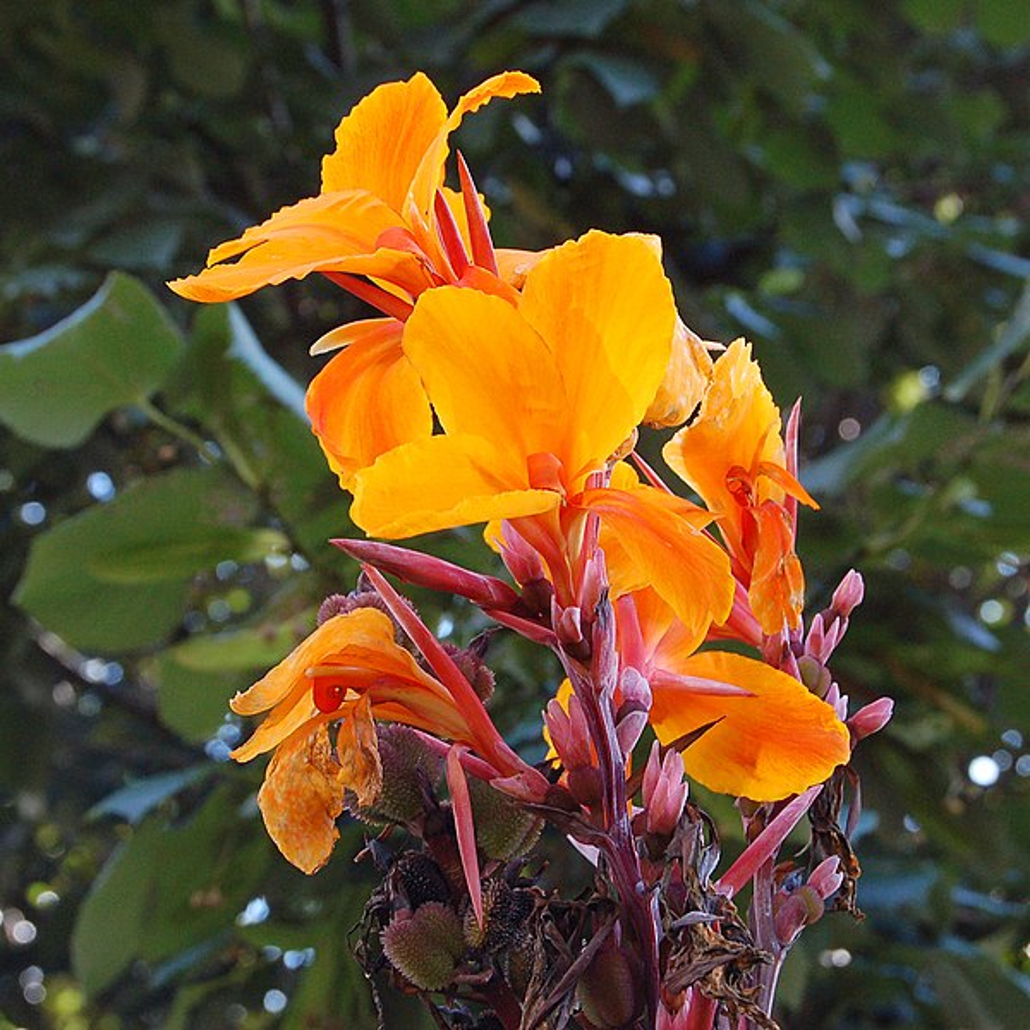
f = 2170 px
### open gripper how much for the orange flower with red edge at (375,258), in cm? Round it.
8 centimeters

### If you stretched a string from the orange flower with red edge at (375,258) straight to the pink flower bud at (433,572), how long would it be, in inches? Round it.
4 inches

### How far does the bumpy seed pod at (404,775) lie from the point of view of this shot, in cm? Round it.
56 centimeters

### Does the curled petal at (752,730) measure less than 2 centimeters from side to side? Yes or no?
no

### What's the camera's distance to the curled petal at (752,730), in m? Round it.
0.59 meters

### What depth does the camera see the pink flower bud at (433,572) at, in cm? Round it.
54 centimeters

